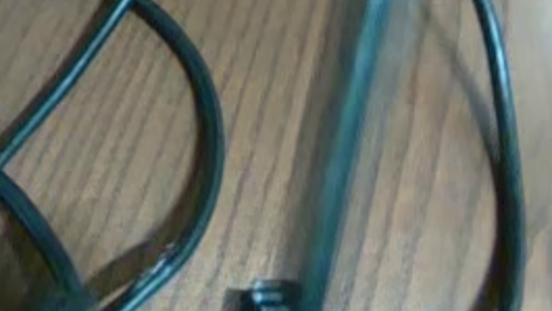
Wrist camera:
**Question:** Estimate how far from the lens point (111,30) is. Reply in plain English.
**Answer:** Roughly 16.9 centimeters from the viewpoint.

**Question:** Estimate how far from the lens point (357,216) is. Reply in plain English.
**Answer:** That's 17.2 centimeters.

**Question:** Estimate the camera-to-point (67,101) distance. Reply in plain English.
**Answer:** About 16.0 centimeters from the camera.

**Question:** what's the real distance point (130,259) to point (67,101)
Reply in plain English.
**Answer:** Just about 4.2 centimeters.

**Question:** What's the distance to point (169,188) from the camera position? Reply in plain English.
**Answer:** 16.0 centimeters, roughly.

